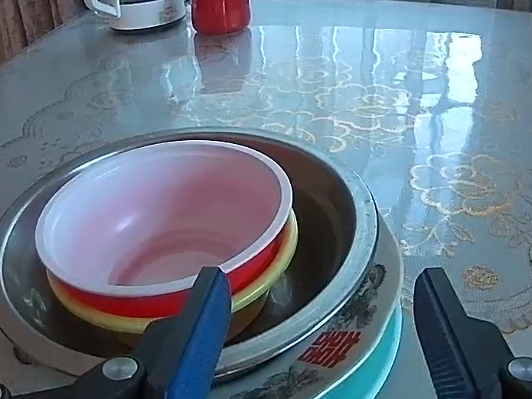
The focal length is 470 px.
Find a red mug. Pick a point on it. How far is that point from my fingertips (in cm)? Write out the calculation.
Where the fingertips would meet: pixel (325, 281), depth ≈ 12.9 cm
Red mug: pixel (221, 2), depth ≈ 65.0 cm
Forward = object depth - fingertip depth = 65.0 - 12.9 = 52.1 cm
Right of the fingertips ≈ -14.6 cm
Down from the fingertips ≈ -25.3 cm
Total distance = √(forward² + right² + down²) = √(52.1² + (-14.6)² + (-25.3)²) = 59.7 cm
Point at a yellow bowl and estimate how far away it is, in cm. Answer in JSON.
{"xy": [282, 261], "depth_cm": 18.1}
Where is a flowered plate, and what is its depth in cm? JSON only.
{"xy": [332, 353], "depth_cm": 16.3}
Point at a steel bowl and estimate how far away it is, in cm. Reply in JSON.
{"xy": [340, 223], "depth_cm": 20.8}
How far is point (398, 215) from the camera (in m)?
0.321
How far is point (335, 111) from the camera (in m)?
0.463
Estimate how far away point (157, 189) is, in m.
0.240
